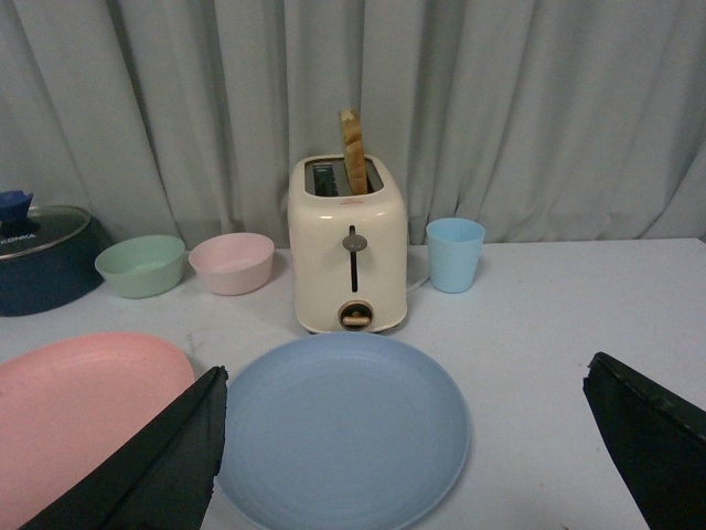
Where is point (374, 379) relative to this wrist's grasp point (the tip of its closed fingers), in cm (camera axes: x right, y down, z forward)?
(1.4, 9.2, 36.3)

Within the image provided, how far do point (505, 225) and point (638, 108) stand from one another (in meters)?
0.235

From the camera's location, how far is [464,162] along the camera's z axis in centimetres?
63.6

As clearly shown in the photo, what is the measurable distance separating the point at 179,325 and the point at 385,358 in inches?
10.72

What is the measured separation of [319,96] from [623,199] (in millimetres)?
489

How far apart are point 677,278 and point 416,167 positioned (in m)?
0.411

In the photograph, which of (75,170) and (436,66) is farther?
(75,170)

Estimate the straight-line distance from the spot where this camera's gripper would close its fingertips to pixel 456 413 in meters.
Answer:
0.336

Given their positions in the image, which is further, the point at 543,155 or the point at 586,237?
the point at 586,237

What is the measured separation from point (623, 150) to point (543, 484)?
1.629ft

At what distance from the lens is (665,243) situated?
2.377ft

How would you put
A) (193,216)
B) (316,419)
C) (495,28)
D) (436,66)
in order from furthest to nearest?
(193,216) → (436,66) → (495,28) → (316,419)

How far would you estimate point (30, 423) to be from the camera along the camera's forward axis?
0.423 m

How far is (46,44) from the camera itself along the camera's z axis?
53.6 cm

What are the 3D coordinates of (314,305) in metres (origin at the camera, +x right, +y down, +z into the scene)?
(-0.044, 0.040, 0.499)

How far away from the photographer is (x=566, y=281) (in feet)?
2.068

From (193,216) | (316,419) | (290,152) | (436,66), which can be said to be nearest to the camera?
(316,419)

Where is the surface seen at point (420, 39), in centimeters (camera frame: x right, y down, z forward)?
(8.3, -28.6, 54.0)

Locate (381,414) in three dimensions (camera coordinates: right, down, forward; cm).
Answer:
(2.7, 13.9, 42.3)

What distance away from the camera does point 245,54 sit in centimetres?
54.6

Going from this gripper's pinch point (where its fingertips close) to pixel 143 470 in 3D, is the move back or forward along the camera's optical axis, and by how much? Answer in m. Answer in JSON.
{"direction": "back", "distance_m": 0.032}

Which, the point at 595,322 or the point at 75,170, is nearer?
the point at 595,322

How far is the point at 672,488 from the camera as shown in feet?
0.255

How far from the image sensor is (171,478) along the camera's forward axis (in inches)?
2.86

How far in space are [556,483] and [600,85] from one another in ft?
1.631

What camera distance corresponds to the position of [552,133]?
24.35 inches

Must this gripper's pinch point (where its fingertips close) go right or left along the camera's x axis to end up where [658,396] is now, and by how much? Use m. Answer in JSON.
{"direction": "right", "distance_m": 0.050}
